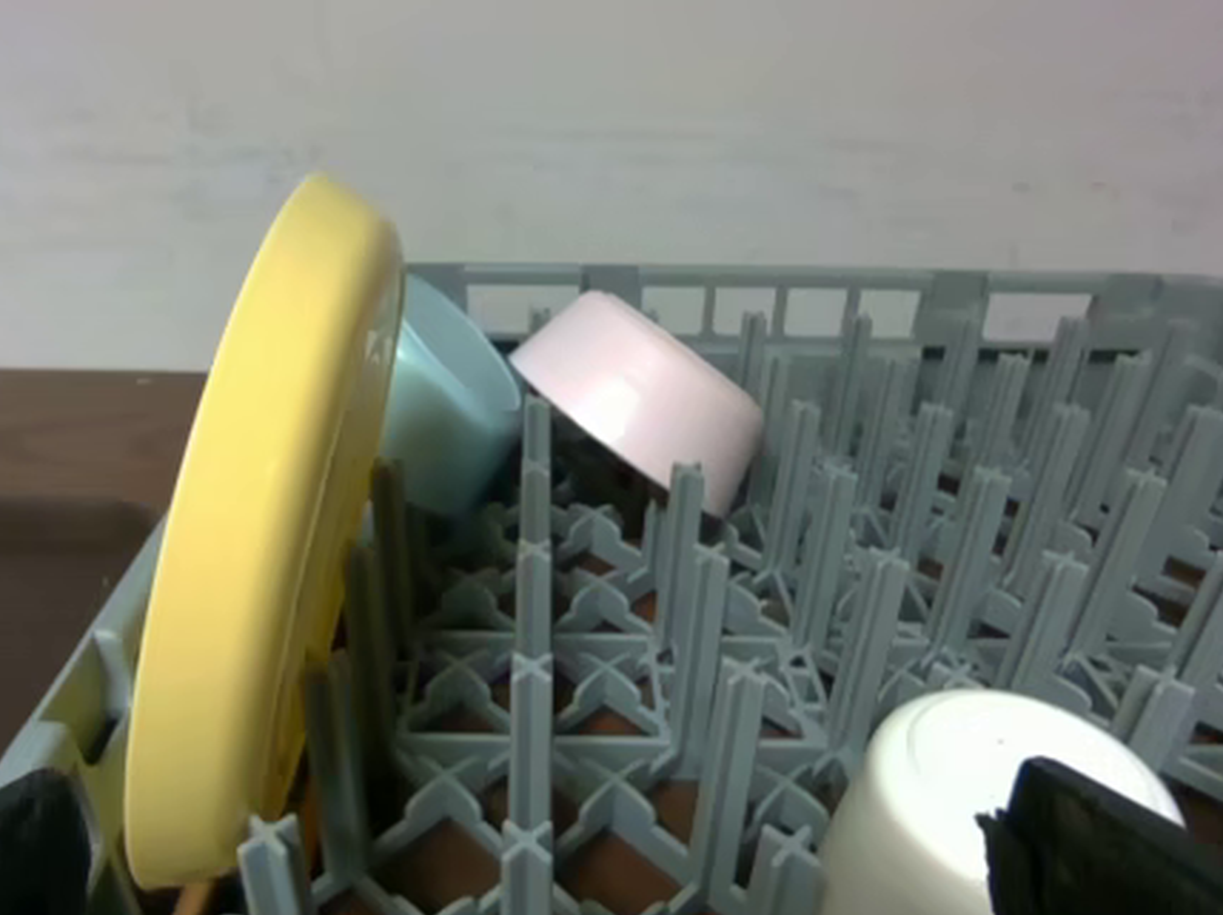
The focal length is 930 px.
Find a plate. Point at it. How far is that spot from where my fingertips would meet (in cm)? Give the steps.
Where the fingertips would meet: at (523, 849), depth ≈ 9.5 cm
Plate: at (263, 528), depth ≈ 16.9 cm
Ahead = object depth − fingertip depth = 16.9 − 9.5 = 7.4 cm
Right of the fingertips ≈ -4.8 cm
Down from the fingertips ≈ -3.1 cm
Total distance = √(ahead² + right² + down²) = √(7.4² + (-4.8)² + (-3.1)²) = 9.3 cm
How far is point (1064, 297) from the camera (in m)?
0.520
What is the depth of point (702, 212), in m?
0.555
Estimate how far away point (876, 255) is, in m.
0.565
